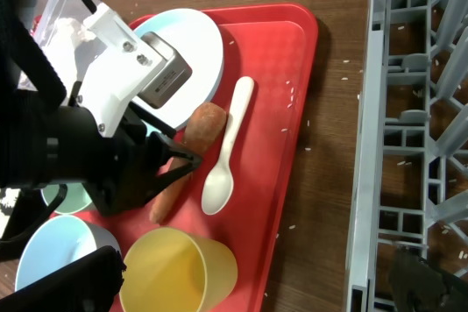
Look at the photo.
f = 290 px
- So how far away from us is the light blue bowl at (67, 237) in this picture?
A) 67.2 centimeters
B) 47.0 centimeters
C) 22.9 centimeters
D) 32.8 centimeters
- D) 32.8 centimeters
- How much does the wrist need to advance for the fingertips to be even with the white spoon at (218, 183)?
A) 6.5 centimeters
B) 18.6 centimeters
C) 11.0 centimeters
D) 31.3 centimeters
- B) 18.6 centimeters
- Is the gripper pointing at the white spoon tightly enough, meaning within 4 centimeters?
A) Yes
B) No
- B) No
- Check whether the light blue bowl at (67, 237) lies right of the TCP.
A) No
B) Yes
- A) No
